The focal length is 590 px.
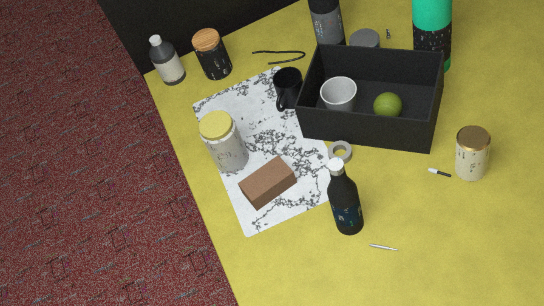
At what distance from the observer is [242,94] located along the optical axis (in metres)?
1.550

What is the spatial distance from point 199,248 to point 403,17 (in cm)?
114.4

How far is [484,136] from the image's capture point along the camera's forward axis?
1171 millimetres

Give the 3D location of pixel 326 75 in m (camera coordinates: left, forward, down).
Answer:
(-0.140, 1.511, -0.200)

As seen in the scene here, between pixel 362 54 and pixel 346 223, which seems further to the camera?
pixel 362 54

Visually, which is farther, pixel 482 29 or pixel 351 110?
pixel 482 29

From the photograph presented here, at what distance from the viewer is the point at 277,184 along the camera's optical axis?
131.2 centimetres

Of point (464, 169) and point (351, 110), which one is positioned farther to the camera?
point (351, 110)

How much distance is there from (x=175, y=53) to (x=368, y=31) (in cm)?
51.6

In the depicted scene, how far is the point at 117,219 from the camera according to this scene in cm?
236.8

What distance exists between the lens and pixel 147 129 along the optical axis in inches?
102.91

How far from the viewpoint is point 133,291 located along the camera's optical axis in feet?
7.102

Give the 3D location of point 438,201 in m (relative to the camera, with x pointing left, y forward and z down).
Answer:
(-0.355, 1.248, 0.103)

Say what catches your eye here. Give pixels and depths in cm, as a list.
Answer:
- plug [437, 172]: 128.0 cm
- cup [339, 93]: 143.6 cm

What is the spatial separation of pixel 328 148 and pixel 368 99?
177 millimetres

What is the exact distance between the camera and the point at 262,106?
4.955ft

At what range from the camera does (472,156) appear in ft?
3.866

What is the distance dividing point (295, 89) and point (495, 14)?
1.849ft
